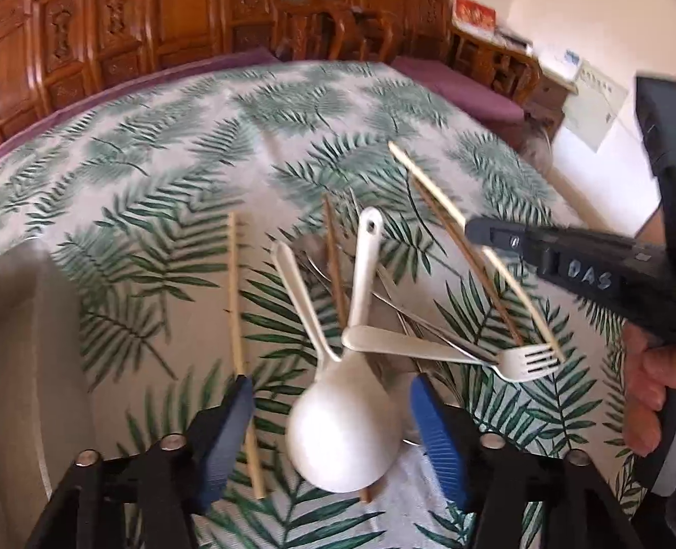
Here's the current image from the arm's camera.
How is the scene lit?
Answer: Fairly bright, soft indoor light
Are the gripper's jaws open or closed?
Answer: The gripper's jaws are open.
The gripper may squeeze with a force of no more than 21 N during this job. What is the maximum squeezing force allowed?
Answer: 21 N
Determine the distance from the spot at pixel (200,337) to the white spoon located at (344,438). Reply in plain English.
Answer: Looks like 0.102 m.
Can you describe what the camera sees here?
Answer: A pile of spoons, a fork and chopsticks lies on a table covered with a cloth printed with green leaves. Gripper fingers with blue pads reach in from the bottom edge, and a hand holds a black device on the right. Carved wooden seating with dark reddish cushions stands behind the table.
